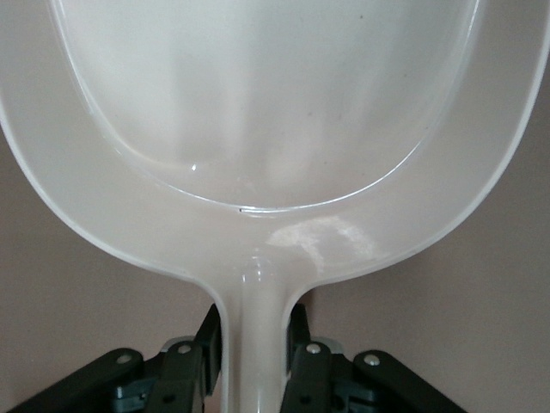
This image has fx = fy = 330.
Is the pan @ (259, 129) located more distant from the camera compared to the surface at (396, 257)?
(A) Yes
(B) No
(A) Yes
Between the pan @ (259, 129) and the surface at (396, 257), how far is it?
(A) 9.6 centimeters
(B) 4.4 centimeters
(A) 9.6 centimeters
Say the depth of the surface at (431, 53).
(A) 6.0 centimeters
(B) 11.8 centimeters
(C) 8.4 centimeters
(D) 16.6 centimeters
(D) 16.6 centimeters
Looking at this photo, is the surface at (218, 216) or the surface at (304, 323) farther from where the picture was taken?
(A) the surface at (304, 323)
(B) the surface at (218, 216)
(B) the surface at (218, 216)
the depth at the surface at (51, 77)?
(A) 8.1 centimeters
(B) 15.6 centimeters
(B) 15.6 centimeters
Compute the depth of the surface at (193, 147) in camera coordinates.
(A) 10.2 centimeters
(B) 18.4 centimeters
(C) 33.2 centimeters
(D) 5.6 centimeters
(B) 18.4 centimeters
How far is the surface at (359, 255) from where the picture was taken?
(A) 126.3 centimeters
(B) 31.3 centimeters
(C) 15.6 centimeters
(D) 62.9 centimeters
(C) 15.6 centimeters
